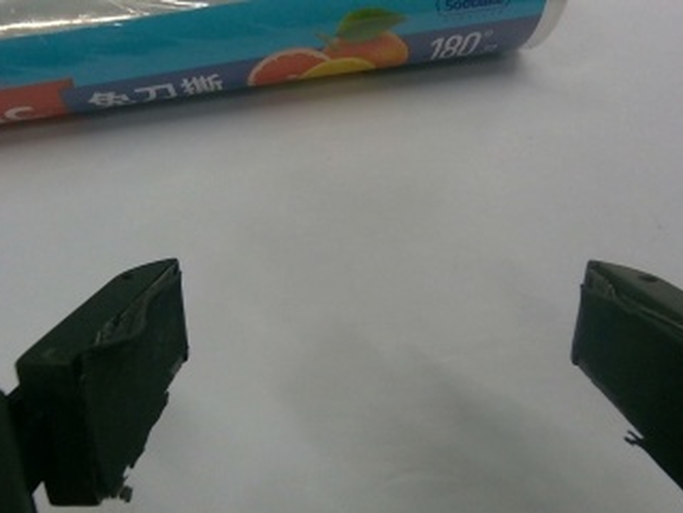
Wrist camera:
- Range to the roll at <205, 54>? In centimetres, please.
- Roughly 17.2 cm from the viewpoint.
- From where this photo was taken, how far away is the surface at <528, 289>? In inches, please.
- About 5.7 in from the camera.
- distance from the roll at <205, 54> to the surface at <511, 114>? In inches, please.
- 4.8 in or so.
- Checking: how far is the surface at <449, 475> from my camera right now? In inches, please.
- Looks like 4.6 in.
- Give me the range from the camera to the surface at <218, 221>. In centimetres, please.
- I'd estimate 15.7 cm.
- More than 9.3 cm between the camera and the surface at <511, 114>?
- Yes
